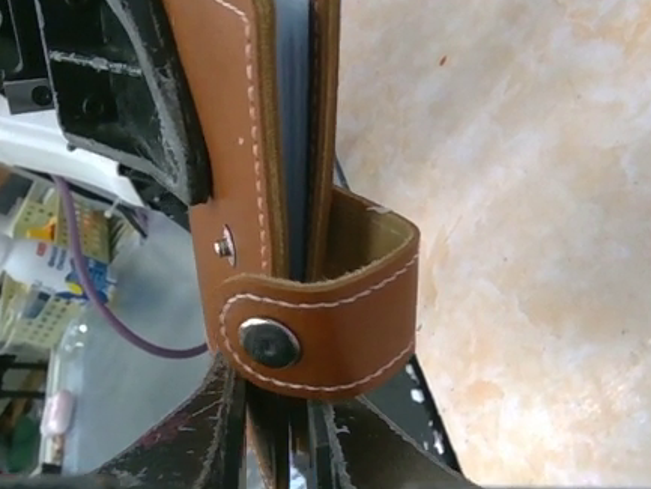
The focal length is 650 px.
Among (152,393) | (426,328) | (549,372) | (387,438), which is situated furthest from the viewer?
(152,393)

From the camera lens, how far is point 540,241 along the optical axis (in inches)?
13.86

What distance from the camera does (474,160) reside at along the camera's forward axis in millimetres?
415

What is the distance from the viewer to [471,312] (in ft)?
1.223

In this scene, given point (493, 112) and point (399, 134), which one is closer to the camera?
point (493, 112)

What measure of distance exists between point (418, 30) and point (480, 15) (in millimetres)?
65

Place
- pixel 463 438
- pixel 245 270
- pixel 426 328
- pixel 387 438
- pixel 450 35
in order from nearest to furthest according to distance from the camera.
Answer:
pixel 387 438 < pixel 245 270 < pixel 463 438 < pixel 426 328 < pixel 450 35

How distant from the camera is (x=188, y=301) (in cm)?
66.3

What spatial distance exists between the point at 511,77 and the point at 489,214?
9.4cm

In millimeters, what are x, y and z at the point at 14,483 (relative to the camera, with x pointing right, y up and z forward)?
(-16, -12, 33)

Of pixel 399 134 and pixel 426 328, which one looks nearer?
pixel 426 328

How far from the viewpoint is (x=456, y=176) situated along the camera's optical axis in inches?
16.64

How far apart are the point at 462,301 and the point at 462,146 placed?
0.357ft

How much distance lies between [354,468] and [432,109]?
0.417 meters

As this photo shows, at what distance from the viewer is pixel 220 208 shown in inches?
5.09

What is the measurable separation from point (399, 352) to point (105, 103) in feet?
0.403

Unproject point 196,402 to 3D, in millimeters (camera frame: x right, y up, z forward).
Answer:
(-21, -25, 103)

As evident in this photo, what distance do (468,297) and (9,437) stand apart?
12.122 feet

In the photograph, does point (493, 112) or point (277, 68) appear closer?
point (277, 68)

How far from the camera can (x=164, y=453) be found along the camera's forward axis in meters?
0.081

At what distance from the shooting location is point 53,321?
89.8 centimetres

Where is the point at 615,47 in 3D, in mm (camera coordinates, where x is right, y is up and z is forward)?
(158, 107, 361)

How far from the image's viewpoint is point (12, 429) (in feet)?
11.266
